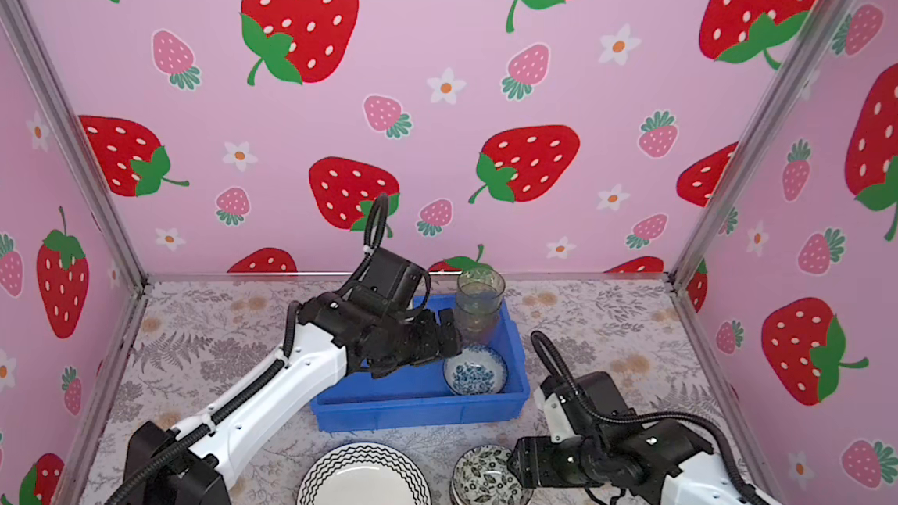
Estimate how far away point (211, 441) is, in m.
0.487
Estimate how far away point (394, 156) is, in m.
1.057
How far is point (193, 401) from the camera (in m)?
1.048
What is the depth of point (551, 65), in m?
0.929
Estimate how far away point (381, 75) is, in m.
0.944
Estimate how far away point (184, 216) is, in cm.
114.8
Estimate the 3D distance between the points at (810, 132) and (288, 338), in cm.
91.8
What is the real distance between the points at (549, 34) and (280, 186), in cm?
54.0
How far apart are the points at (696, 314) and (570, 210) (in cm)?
37.9
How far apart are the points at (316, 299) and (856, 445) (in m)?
0.798
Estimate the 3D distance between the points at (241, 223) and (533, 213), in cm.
59.7
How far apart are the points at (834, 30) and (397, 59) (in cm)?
65.6
